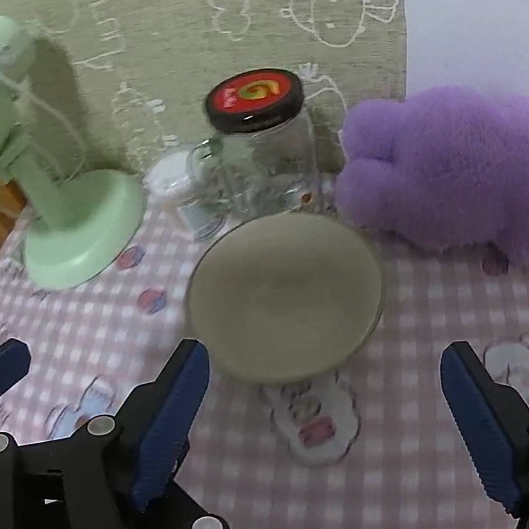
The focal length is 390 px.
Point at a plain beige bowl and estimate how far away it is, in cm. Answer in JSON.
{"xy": [286, 293], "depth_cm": 28.1}
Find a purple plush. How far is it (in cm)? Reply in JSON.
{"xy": [445, 167], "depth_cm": 28.1}
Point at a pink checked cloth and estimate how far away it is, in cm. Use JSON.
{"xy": [346, 488], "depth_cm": 22.1}
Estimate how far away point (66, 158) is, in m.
0.433
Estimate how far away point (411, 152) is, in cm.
29.9
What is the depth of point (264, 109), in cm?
24.1
